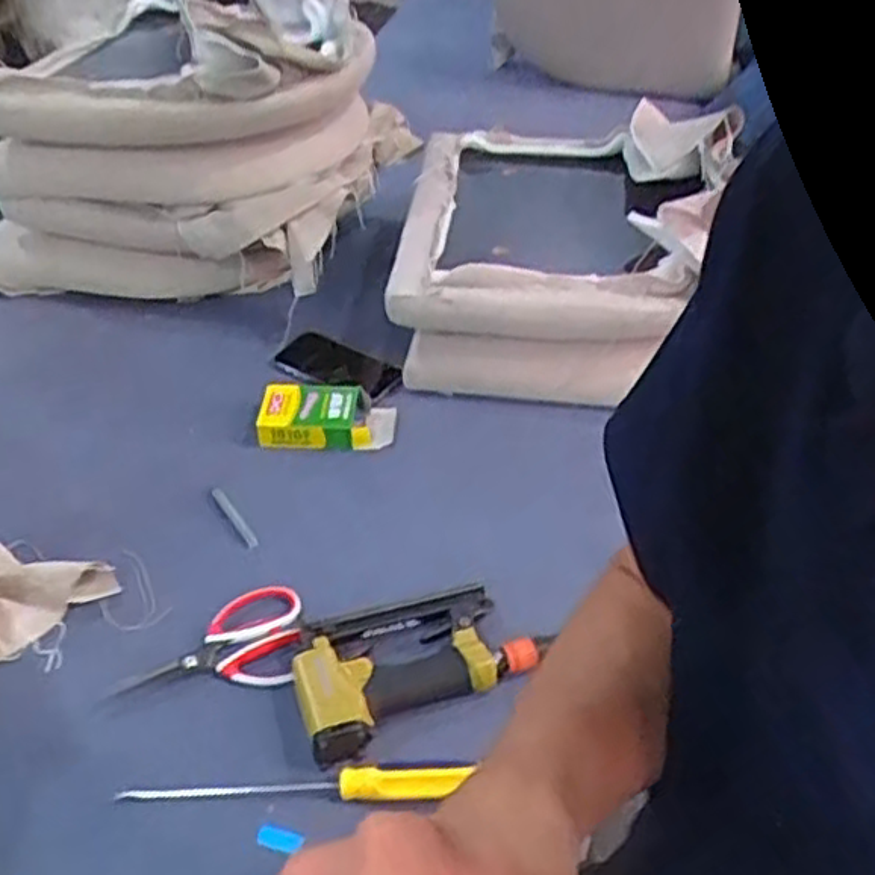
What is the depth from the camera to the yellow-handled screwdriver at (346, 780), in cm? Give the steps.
Opposite edges: (120, 792), (453, 792)
True size across the line of sight ~ 26.6 cm
Size in the image = 453 - 120 = 333 px
Focal length ~ 930 px
Depth = focal length * true size / size in the image = 930 * 26.6 / 333 = 74.3 cm
